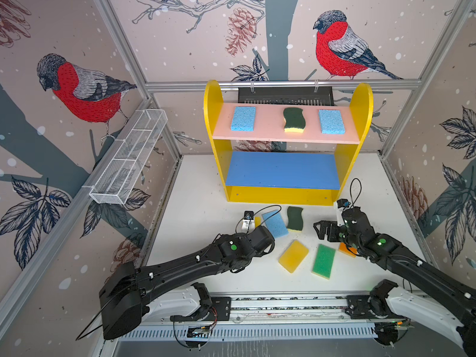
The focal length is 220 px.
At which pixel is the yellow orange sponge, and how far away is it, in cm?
(294, 253), 87.7 cm
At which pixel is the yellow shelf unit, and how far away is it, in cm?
(294, 177), 94.2 cm
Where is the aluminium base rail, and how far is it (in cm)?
(237, 307), 76.2 cm
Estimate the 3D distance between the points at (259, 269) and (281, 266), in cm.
8.3
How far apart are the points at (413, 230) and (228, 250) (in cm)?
85.8
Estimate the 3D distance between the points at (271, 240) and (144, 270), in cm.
31.1
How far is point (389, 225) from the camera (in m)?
0.951
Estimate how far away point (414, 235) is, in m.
0.937
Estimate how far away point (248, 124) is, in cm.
73.6
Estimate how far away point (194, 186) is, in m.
1.091
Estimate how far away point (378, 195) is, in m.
1.056
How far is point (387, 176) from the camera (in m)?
1.138
